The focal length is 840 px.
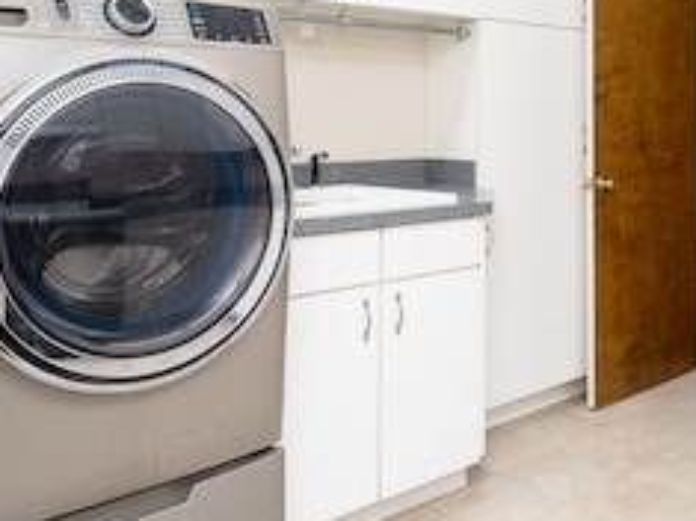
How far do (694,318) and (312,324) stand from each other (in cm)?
221

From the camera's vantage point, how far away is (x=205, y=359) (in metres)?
1.95

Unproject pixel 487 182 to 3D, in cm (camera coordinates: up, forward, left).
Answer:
(29, 313, -52)

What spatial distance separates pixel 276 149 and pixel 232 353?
1.49 feet

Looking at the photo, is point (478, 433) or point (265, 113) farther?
point (478, 433)

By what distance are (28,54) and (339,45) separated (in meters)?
1.55

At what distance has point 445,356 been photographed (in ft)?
8.82

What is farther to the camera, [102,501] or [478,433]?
[478,433]

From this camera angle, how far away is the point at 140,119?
1819 millimetres

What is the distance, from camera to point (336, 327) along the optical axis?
2.43m

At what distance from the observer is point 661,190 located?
3.54 meters

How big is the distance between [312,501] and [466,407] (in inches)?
22.4

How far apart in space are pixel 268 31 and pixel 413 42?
55.0 inches

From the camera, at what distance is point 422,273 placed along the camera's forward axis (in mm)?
2593

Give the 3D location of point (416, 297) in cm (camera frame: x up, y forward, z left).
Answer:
(-10, 259, -22)

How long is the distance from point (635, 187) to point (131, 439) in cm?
230

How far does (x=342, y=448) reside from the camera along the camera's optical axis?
8.20 feet

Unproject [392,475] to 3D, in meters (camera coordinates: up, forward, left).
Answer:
(-0.61, 2.62, -0.15)

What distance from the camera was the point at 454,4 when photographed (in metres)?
2.90

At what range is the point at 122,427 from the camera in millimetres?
1896
